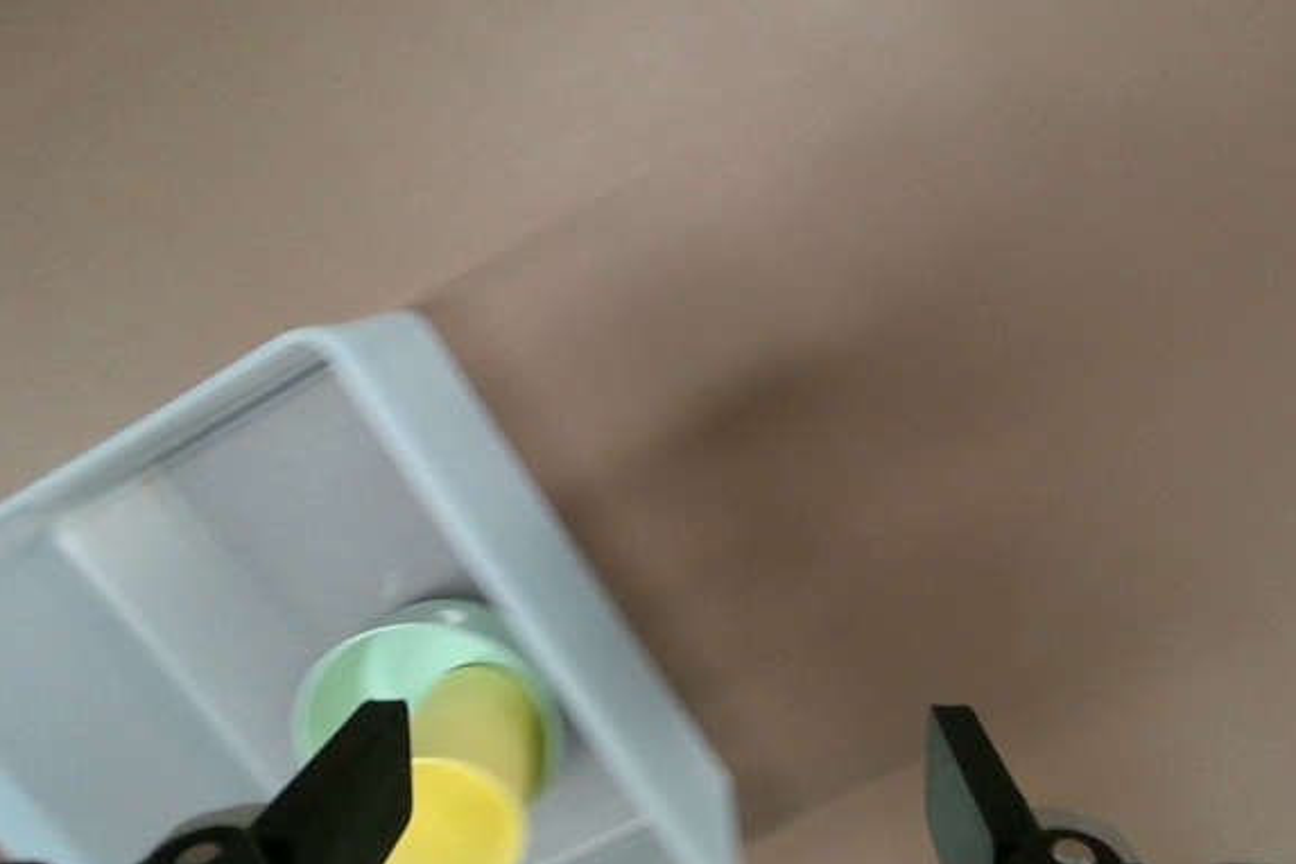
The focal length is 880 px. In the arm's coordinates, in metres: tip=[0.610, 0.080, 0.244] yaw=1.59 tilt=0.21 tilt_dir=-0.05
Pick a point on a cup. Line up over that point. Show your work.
Cup: pixel (462, 808)
Going straight down, the gripper lands at: (712, 364)
Offset right in the picture ≈ -0.104 m
Offset up in the picture ≈ -0.159 m
Picture right, in the arm's axes = (cos(yaw), sin(yaw)) = (cos(1.59), sin(1.59)) = (-0.019, 1.000)
Picture up, in the arm's axes = (-sin(yaw), cos(yaw)) = (-1.000, -0.019)
Move = offset right × picture right + offset up × picture up = -0.104 × (-0.019, 1.000) + (-0.159) × (-1.000, -0.019) = (0.161, -0.101) m
New position = tip + move = (0.610, 0.080) + (0.161, -0.101) = (0.771, -0.021) m
Length of the move = √(0.161² + (-0.101)²) = 0.190 m
Lined up before the move (within 0.02 m)? 0.190 ≥ 0.02, so no
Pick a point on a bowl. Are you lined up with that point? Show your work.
Bowl: pixel (372, 675)
Going straight down, the gripper lands at: (712, 364)
Offset right in the picture ≈ -0.170 m
Offset up in the picture ≈ -0.148 m
Picture right, in the arm's axes = (cos(yaw), sin(yaw)) = (cos(1.59), sin(1.59)) = (-0.019, 1.000)
Picture up, in the arm's axes = (-sin(yaw), cos(yaw)) = (-1.000, -0.019)
Move = offset right × picture right + offset up × picture up = -0.170 × (-0.019, 1.000) + (-0.148) × (-1.000, -0.019) = (0.151, -0.167) m
New position = tip + move = (0.610, 0.080) + (0.151, -0.167) = (0.761, -0.087) m
Length of the move = √(0.151² + (-0.167)²) = 0.225 m
Lined up (within 0.02 m)? 0.225 ≥ 0.02, so no
